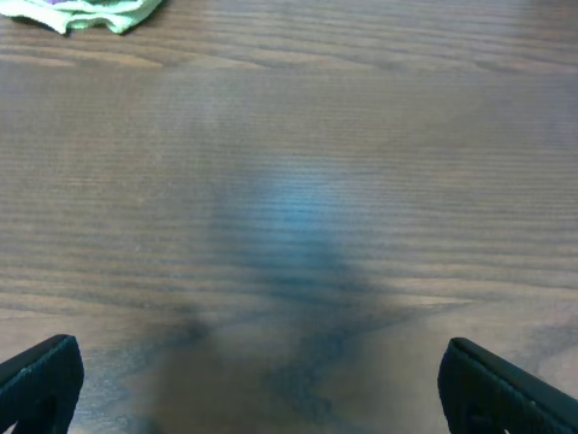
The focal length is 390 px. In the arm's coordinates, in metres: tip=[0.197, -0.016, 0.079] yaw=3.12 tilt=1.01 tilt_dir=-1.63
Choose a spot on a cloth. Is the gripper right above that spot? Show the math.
Cloth: pixel (118, 18)
Spot straight below the gripper: (241, 401)
Offset right in the image ≈ -0.097 m
Offset up in the image ≈ 0.249 m
Image right, in the arm's axes = (cos(yaw), sin(yaw)) = (cos(3.12), sin(3.12)) = (-1.000, 0.022)
Image up, in the arm's axes = (-sin(yaw), cos(yaw)) = (-0.022, -1.000)
Move = offset right × image right + offset up × image up = -0.097 × (-1.000, 0.022) + 0.249 × (-0.022, -1.000) = (0.092, -0.251) m
Goal = tip + move = (0.197, -0.016) + (0.092, -0.251) = (0.289, -0.267) m
Length of the move = √(0.092² + (-0.251)²) = 0.267 m
Lined up (within 0.02 m)? 0.267 ≥ 0.02, so no
